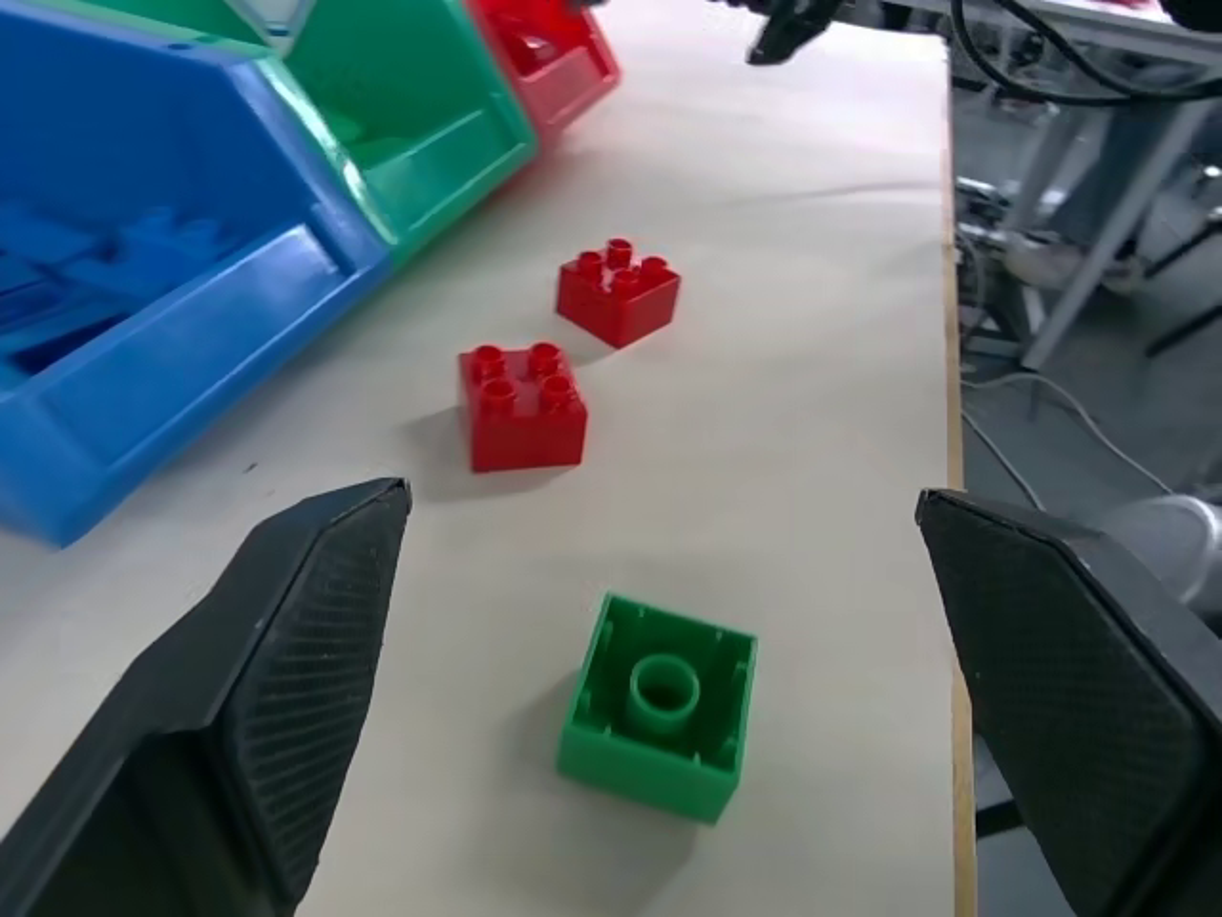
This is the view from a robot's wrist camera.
Is the red block at (524, 402) too big across to fit between gripper fingers set to 1.8 inches? Reply YES or NO. NO
So if the red block at (524, 402) were to go to where the green block at (655, 725) is, what's that move in the camera's left/right, up/down and forward/back? Measure in inches. No need to be exact. right by 1 inch / down by 3 inches / back by 3 inches
